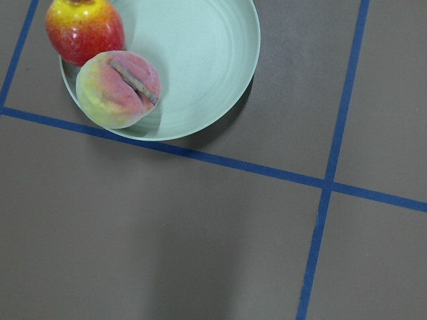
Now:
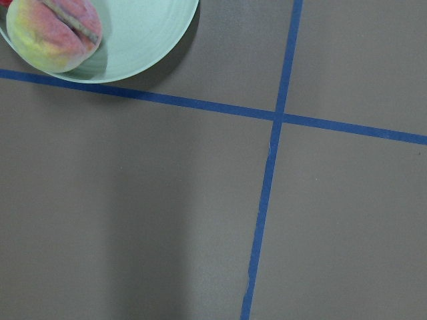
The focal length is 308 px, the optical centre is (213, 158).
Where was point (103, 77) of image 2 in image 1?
[156, 135]
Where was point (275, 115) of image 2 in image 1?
[324, 183]
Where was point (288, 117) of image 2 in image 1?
[338, 185]
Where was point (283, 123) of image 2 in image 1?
[332, 192]
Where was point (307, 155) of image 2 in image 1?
[358, 227]
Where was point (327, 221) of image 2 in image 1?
[379, 302]
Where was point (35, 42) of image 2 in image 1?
[101, 101]
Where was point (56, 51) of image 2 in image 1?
[119, 110]
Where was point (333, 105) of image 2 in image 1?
[386, 176]
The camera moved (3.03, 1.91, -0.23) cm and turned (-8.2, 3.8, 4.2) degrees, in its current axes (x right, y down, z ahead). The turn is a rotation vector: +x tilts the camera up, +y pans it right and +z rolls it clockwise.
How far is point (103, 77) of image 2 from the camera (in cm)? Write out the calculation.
Same point in image 1: (156, 135)
Lens distortion: small
Without the rotation = (156, 135) rotated by (8.2, -3.8, -4.2) degrees = (130, 94)
Shift in x = 130 - 103 = 27 px
Pixels from centre = 130 - 213 = -83 px
Depth = (focal length × move right - pixels from centre × move ahead) / shift = (308 × 3.03 - (-83) × (-0.23)) / 27 = (933.24 - 19.09) / 27 = 914.15 / 27 = 33.9 cm
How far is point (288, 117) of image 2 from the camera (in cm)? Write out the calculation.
Same point in image 1: (338, 185)
Lens distortion: small
Without the rotation = (338, 185) rotated by (8.2, -3.8, -4.2) degrees = (315, 132)
Shift in x = 315 - 288 = 27 px
Pixels from centre = 315 - 213 = 102 px
Depth = (focal length × move right - pixels from centre × move ahead) / shift = (308 × 3.03 - 102 × (-0.23)) / 27 = (933.24 - (-23.46)) / 27 = 956.7 / 27 = 35.4 cm
